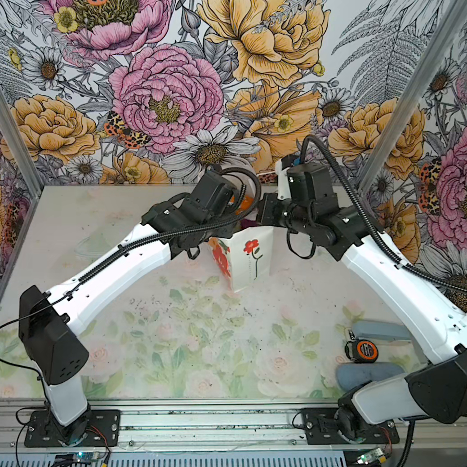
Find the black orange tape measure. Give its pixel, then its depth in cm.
(362, 351), 83.4 cm
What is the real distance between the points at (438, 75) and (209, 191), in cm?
79.8
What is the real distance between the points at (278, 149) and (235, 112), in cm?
21.7
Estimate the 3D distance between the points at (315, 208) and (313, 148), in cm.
67.6
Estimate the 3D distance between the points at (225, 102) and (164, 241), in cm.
65.3
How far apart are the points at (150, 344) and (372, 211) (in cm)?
91.3
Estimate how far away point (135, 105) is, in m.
1.021
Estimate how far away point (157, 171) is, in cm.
121.5
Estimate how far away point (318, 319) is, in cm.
92.8
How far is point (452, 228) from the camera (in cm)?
87.2
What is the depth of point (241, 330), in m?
0.899
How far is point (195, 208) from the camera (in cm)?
57.1
